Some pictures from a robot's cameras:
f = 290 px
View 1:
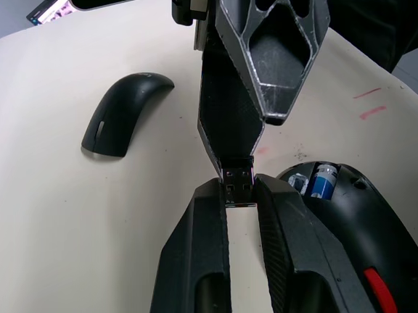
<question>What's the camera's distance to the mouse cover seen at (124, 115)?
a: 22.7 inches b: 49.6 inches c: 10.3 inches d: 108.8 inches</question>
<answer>c</answer>
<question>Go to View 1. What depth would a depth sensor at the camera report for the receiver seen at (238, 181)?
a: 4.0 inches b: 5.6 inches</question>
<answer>a</answer>
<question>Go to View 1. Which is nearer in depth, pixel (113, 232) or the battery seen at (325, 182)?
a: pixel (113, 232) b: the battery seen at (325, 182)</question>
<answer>b</answer>
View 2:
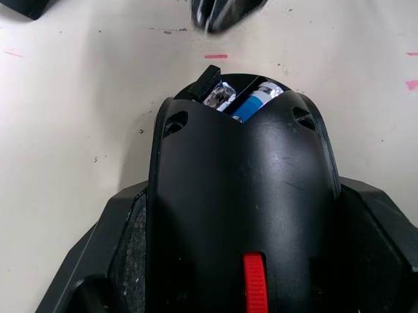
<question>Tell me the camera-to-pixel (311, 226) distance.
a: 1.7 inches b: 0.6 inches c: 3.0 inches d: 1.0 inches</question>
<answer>c</answer>
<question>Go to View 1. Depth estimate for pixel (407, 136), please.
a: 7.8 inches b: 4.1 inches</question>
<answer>a</answer>
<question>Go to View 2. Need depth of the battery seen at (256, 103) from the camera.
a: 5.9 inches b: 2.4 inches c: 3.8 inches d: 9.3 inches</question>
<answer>c</answer>
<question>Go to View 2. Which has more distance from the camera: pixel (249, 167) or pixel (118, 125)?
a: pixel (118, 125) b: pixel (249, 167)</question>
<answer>a</answer>
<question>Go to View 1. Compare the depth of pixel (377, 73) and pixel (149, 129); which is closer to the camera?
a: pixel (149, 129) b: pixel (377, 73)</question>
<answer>b</answer>
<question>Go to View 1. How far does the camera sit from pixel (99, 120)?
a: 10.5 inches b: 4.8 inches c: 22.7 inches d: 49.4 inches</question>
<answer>a</answer>
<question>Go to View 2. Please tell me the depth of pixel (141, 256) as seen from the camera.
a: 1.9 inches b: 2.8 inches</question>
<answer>b</answer>
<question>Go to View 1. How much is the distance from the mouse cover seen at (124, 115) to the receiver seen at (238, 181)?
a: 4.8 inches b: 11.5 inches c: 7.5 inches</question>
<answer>c</answer>
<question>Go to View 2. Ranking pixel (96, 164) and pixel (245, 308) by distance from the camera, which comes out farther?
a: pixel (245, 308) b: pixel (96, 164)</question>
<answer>b</answer>
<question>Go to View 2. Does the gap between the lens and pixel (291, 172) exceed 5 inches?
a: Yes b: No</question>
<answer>b</answer>
